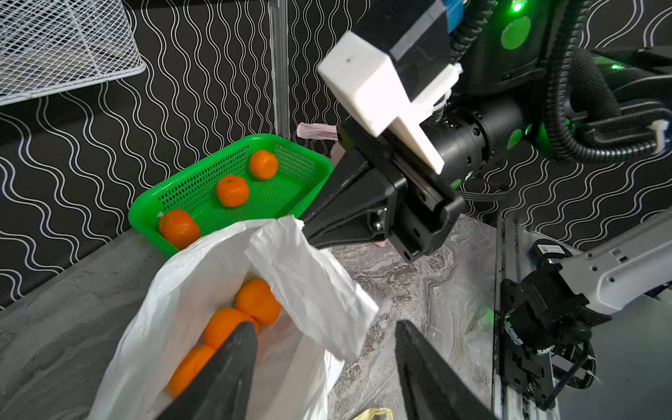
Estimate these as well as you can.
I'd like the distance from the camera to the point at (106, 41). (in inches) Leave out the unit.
11.1

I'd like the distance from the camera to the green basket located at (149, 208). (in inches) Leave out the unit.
17.7

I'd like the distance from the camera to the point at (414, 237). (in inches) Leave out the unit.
7.0

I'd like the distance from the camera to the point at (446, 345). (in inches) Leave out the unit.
17.0

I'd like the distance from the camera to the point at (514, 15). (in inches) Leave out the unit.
5.3

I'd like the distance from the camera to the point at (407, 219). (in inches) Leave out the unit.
6.8

